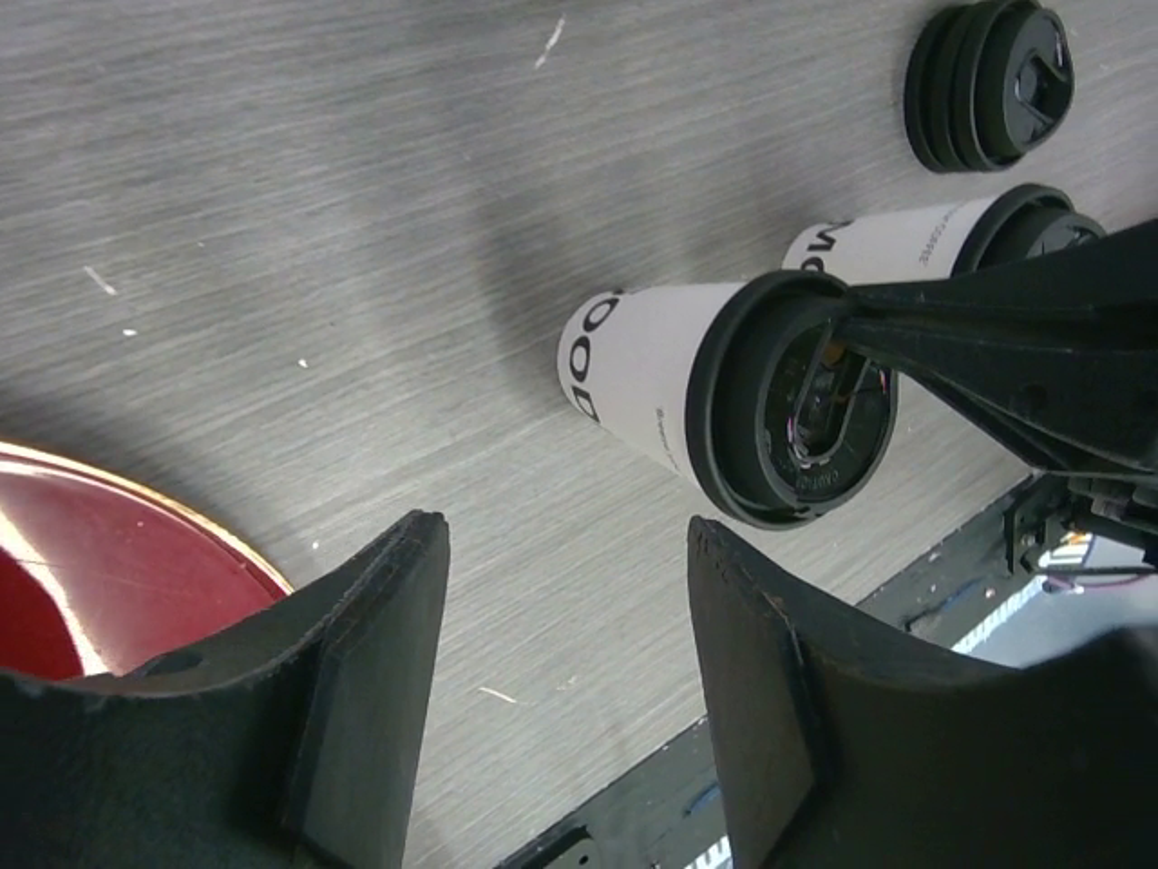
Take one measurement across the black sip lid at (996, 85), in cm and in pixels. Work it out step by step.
Real size: about 9.5 cm
Opposite edges: (905, 85), (1073, 85)
Size in pixels = 1073 - 905 = 168 px
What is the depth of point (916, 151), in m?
0.407
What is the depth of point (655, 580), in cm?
38.5
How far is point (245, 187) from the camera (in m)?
0.239
